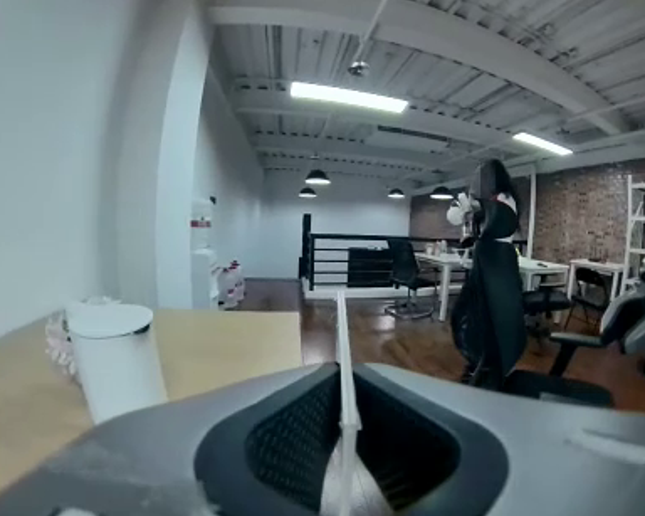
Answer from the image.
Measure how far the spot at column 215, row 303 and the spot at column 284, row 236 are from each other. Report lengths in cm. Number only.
258.7
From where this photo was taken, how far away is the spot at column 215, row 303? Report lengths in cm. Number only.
216.3
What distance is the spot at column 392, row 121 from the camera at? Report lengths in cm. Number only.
317.0
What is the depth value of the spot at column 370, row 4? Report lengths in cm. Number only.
129.3
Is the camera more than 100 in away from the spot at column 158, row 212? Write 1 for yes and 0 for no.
0
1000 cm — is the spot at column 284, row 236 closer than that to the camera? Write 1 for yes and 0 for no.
1
